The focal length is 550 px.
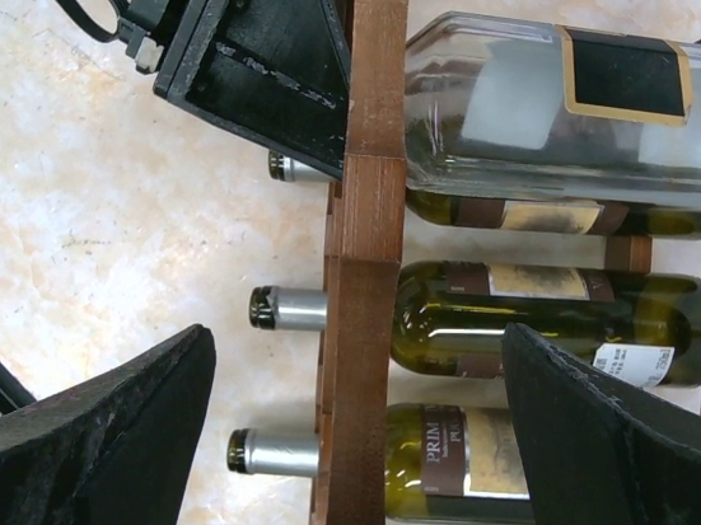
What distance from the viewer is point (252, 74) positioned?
0.620ft

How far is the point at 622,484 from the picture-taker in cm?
7.9

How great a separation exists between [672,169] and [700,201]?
0.022 meters

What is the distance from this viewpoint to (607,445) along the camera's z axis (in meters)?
0.084

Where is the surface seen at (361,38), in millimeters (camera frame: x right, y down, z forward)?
(3, -60, 148)

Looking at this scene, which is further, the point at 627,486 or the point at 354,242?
the point at 354,242

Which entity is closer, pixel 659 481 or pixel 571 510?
pixel 659 481

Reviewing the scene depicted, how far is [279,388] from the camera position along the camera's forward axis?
39.3 cm

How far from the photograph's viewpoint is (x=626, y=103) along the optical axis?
20.9 centimetres

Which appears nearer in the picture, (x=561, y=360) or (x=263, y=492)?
(x=561, y=360)

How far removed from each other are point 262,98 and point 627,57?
14.1 centimetres

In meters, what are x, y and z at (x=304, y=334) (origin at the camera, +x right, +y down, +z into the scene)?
(-0.032, 0.051, 0.392)

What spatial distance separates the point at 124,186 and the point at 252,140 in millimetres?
220

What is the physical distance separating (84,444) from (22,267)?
1.153ft

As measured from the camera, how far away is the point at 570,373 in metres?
0.104

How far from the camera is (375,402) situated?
0.439 feet

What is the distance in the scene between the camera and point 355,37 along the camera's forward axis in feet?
0.487

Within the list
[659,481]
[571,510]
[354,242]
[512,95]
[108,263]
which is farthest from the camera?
[108,263]

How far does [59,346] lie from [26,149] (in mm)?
136

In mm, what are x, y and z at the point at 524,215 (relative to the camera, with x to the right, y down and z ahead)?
(108, -29, 336)

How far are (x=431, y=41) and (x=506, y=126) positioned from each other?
1.75 inches

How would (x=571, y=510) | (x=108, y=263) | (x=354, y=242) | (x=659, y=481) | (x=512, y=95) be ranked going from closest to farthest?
(x=659, y=481) < (x=571, y=510) < (x=354, y=242) < (x=512, y=95) < (x=108, y=263)

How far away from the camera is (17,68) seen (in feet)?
1.243
